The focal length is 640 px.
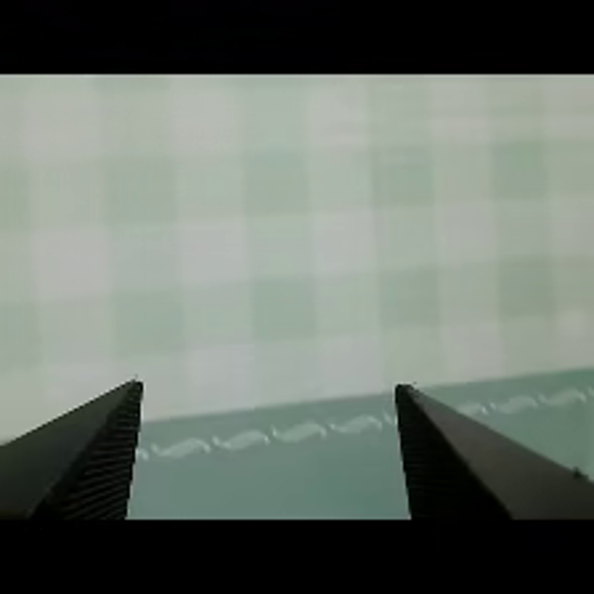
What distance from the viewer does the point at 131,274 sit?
359mm

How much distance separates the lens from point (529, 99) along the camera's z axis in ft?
1.335

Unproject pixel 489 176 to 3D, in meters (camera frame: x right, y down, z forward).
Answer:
(0.133, -0.082, 0.400)

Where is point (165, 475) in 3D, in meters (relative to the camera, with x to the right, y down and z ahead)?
(-0.063, 0.096, 0.361)

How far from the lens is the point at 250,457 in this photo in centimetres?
37.0

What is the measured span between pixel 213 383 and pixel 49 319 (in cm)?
9.8

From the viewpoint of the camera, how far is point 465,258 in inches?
15.57

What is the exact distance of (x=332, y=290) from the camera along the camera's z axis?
1.245 ft

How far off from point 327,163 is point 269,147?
0.119 ft

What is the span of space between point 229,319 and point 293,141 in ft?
0.367

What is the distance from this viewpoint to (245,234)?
37.1cm

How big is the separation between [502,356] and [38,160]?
299mm

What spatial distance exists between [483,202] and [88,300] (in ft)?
0.808

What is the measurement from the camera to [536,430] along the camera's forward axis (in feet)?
1.320

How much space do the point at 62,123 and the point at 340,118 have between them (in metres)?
0.161

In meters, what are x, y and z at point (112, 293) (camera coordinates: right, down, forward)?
(-0.092, -0.008, 0.357)

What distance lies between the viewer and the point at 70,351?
1.157ft

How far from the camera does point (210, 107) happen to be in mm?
369
